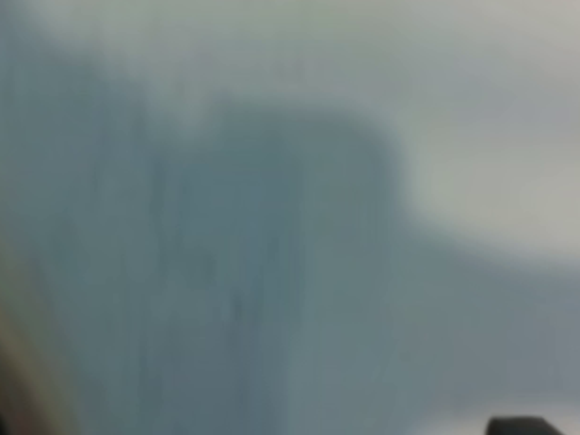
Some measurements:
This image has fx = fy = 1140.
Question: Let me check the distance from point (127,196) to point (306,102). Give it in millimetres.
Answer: Between point (127,196) and point (306,102), the distance is 28 mm.

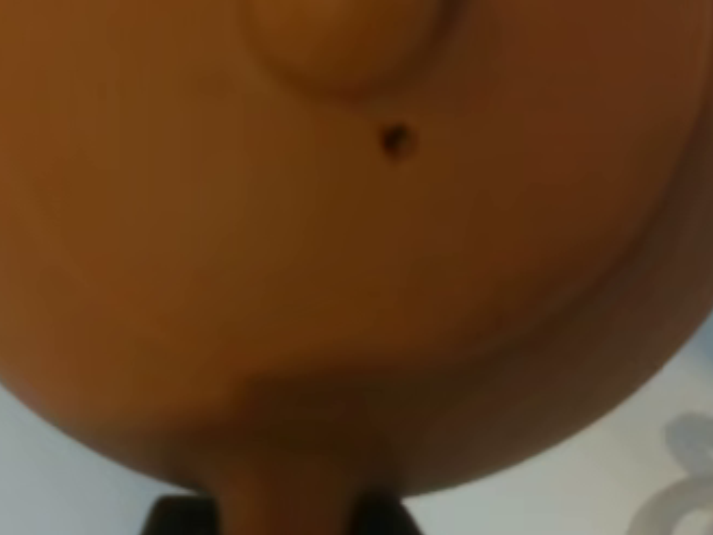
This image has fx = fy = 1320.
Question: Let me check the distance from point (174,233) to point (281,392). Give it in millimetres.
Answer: Between point (174,233) and point (281,392), the distance is 15 mm.

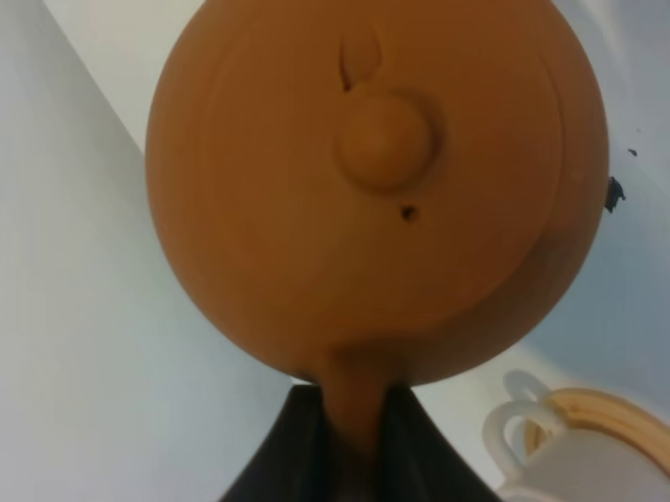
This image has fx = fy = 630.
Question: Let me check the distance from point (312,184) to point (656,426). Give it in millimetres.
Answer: Between point (312,184) and point (656,426), the distance is 173 mm.

